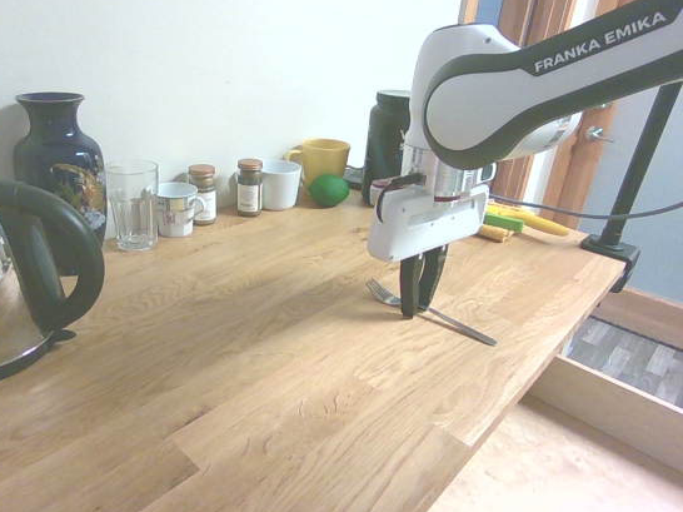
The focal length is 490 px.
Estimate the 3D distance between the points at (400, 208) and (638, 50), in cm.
25.3
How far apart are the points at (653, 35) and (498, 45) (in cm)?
17.9
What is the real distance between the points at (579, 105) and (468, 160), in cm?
9.5
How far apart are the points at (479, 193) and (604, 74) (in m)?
0.289
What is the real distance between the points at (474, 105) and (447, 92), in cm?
2.9
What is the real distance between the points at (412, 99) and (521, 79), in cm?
18.0
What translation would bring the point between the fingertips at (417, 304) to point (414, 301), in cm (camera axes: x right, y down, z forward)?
-1.1, -0.8, -2.7
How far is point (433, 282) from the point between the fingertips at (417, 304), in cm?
3.8
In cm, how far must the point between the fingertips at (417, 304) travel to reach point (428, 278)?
3.9
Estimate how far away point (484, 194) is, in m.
0.640
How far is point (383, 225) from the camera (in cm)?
55.2
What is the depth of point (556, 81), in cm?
37.5
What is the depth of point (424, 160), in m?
0.557
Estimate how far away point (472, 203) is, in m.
0.641
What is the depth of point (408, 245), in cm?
57.4
